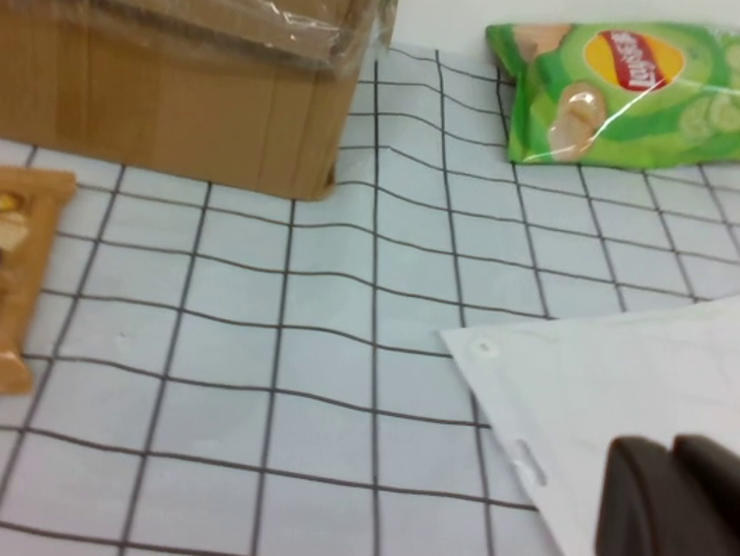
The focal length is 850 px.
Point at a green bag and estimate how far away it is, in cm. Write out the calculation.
Pixel: (613, 94)
Edges: (632, 24), (633, 167)
Size in the image = √((633 − 632)² + (167 − 24)²) = 143 px
Physical size ≈ 9.9 cm
Depth = focal length × physical size ÷ size in the image = 850 × 9.9 ÷ 143 = 58.8 cm
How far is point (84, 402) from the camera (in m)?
0.37
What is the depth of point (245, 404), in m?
0.39
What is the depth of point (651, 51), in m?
0.58
